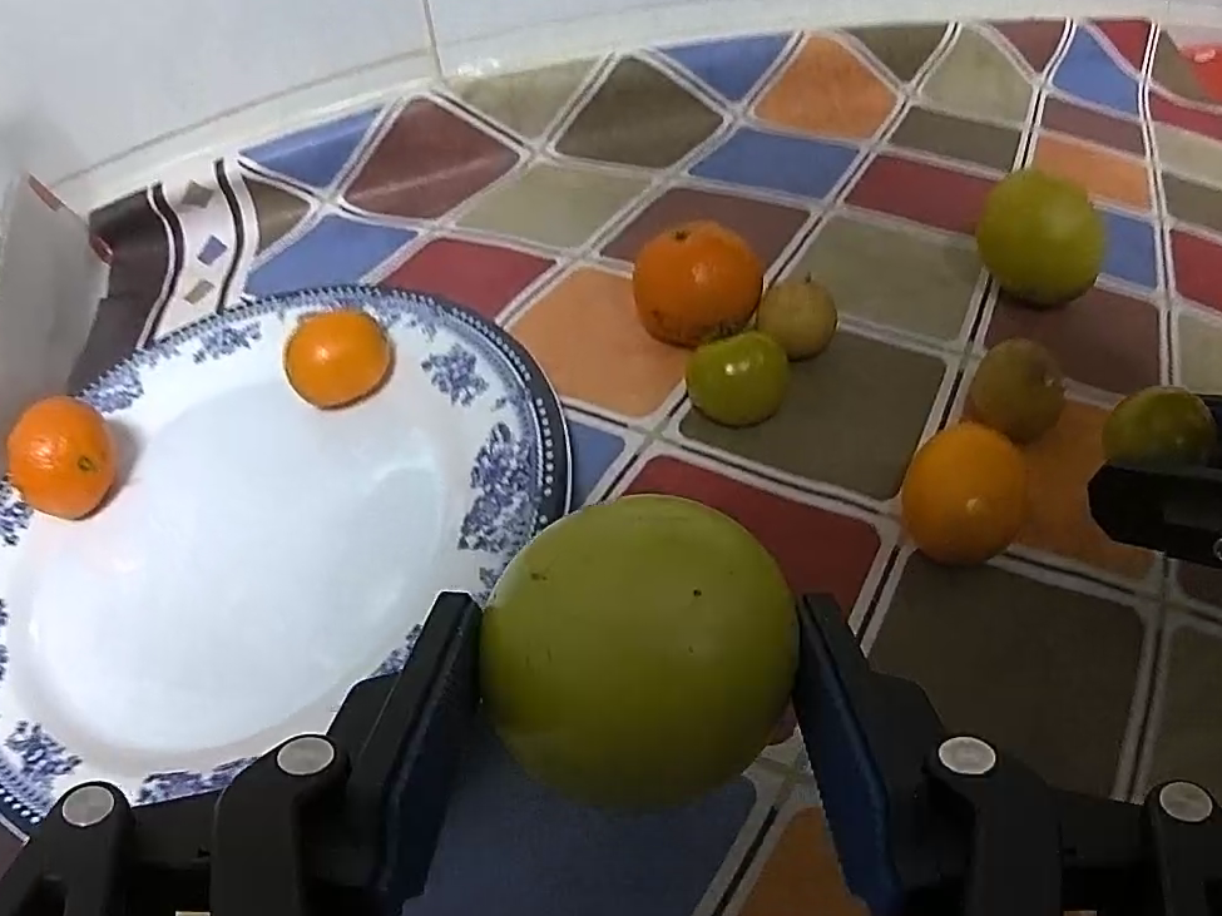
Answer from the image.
Prompt: With the gripper opened to 8 cm, will the large green fruit at pixel x=639, y=639 fit between the fingers? Return a boolean.
Response: True

Prompt: Which one's further back, the orange at pixel x=966, y=475 or the large green fruit at pixel x=639, y=639?
Response: The orange.

Prompt: How far from the orange at pixel x=966, y=475 is the blue-and-white plate at pixel x=270, y=549? Roughly is fine.
Response: 19 cm.

